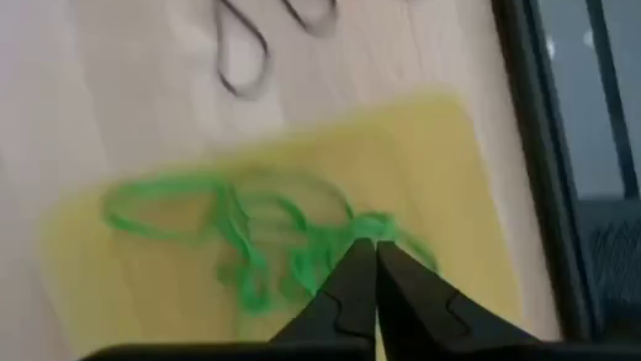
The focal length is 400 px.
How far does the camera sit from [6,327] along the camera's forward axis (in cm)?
19.7

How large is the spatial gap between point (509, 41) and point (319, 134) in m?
0.147

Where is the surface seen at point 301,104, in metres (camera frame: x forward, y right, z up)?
(0.234, -0.011, 0.044)

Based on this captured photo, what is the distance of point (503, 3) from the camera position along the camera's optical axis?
10.38 inches

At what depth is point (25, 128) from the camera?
0.661ft

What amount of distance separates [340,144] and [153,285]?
0.128 m

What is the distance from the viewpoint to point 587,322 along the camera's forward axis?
0.854 feet

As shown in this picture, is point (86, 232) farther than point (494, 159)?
No

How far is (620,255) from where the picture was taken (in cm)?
61.9

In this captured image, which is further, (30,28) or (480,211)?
(480,211)

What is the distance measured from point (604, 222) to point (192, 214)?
2.156 ft

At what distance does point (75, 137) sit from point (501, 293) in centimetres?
26.8

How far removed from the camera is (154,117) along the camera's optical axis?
8.49 inches

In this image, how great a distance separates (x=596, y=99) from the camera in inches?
53.22

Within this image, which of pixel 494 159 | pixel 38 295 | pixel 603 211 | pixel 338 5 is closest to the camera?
pixel 38 295

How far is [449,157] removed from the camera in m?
0.256

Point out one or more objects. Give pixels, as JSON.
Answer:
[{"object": "thin green elastic rubber bands", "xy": [238, 227]}]

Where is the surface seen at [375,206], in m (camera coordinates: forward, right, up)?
(0.243, 0.033, -0.016)
